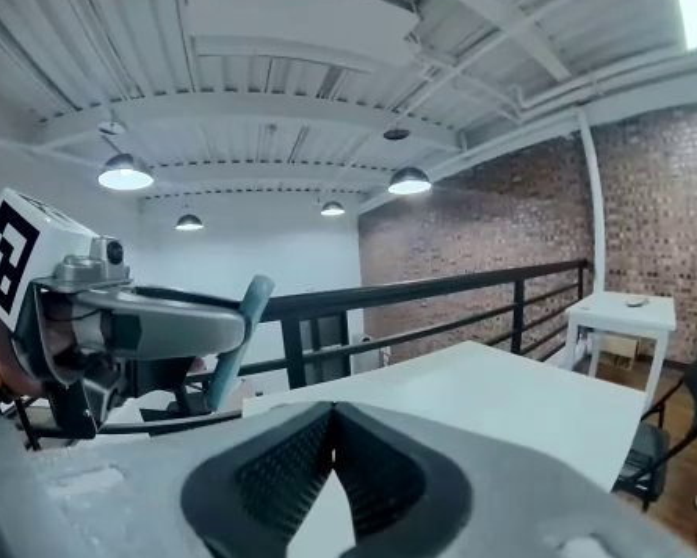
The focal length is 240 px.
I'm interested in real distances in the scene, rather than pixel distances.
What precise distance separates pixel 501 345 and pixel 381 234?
3317 mm

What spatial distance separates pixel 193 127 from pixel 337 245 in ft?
12.85

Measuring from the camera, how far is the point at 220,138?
8.361ft

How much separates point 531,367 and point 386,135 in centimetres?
234.2

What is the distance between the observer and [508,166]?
2457 mm

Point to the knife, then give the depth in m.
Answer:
[252,306], 0.145 m

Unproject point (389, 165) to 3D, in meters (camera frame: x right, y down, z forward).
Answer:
(0.759, -2.091, 4.118)

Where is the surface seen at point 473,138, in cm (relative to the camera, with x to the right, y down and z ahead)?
(175.9, -195.9, 285.3)

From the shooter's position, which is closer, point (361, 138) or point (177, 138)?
point (177, 138)

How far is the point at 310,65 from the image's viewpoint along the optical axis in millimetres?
1630

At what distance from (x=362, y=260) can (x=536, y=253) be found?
4.24 metres

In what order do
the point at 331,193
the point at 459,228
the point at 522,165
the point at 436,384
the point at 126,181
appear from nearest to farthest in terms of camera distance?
the point at 436,384 → the point at 126,181 → the point at 522,165 → the point at 459,228 → the point at 331,193

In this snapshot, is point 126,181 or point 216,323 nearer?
point 216,323

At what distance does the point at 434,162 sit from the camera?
11.692 ft

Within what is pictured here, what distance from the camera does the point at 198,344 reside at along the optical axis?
11.2cm

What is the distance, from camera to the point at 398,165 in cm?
415.7

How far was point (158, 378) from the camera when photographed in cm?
12.8

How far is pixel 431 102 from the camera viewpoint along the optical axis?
90.16 inches
